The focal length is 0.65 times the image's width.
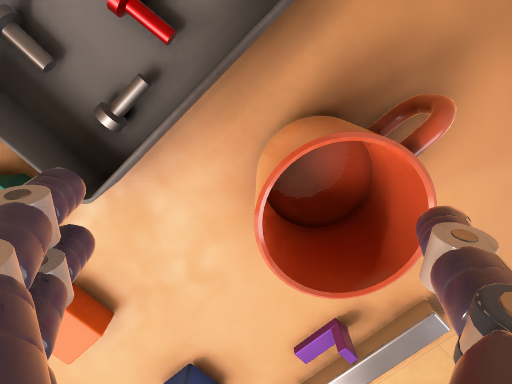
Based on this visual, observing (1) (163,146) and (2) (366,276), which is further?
(1) (163,146)

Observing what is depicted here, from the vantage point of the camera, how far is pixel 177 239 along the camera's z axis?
0.260 meters

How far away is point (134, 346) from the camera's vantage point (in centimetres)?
29.4

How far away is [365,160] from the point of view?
234 millimetres

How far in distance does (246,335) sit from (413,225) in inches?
7.08

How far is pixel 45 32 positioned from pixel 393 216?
0.240 m

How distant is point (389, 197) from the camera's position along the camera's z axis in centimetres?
21.0

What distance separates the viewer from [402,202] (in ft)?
0.633

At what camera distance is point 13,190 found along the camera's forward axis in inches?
3.86

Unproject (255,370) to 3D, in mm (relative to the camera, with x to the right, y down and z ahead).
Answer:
(0, 162, 304)

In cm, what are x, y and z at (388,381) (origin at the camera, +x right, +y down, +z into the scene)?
(60.5, 86.6, 153.6)

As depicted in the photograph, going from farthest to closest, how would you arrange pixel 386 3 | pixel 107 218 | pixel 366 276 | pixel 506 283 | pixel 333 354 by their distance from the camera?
1. pixel 333 354
2. pixel 107 218
3. pixel 386 3
4. pixel 366 276
5. pixel 506 283

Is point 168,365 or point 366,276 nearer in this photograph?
point 366,276

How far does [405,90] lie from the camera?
0.224 m

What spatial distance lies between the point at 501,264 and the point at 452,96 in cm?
17.1

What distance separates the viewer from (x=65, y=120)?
22.4cm

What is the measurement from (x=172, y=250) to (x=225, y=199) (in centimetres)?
6.0

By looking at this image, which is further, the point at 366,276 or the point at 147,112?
the point at 147,112

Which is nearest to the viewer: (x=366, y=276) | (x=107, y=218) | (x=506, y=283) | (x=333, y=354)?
(x=506, y=283)

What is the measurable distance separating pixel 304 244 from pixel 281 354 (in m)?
0.132

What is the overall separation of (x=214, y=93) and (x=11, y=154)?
0.492 ft

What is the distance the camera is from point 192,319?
285 millimetres

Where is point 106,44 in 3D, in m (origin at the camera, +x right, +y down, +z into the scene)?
(-0.093, -0.092, 0.209)
